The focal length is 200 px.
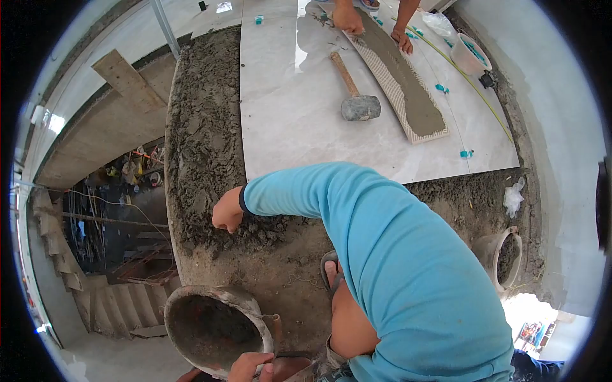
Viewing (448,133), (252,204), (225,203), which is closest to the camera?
(252,204)

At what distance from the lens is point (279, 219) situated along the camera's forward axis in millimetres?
539

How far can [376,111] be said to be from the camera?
1.562 feet

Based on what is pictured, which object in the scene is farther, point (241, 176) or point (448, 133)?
point (448, 133)

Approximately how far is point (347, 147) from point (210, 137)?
396 mm

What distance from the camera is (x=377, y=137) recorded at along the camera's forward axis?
1.765 feet

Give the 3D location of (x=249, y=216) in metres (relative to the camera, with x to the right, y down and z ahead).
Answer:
(-0.174, 0.032, 0.531)

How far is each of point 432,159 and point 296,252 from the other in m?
0.531

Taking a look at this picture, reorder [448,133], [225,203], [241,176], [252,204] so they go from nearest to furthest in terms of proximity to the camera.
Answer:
[252,204] → [225,203] → [241,176] → [448,133]

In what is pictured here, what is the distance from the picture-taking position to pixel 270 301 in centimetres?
53.5

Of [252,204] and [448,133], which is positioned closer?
[252,204]

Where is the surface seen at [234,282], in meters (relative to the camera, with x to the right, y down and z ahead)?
(-0.235, 0.236, 0.534)

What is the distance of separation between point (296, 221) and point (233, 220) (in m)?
0.190

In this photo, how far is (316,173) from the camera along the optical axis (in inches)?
10.45

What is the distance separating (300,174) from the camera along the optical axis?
10.99 inches

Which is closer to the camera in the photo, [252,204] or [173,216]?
[252,204]

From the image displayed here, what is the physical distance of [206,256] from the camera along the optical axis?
529 mm

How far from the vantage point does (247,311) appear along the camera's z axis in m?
0.352

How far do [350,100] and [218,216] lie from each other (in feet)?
1.446

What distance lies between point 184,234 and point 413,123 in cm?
79.5

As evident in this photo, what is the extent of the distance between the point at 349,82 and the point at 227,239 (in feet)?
1.948

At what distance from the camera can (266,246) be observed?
549mm

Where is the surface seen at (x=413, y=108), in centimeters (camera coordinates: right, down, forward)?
(34.0, -32.5, 53.1)
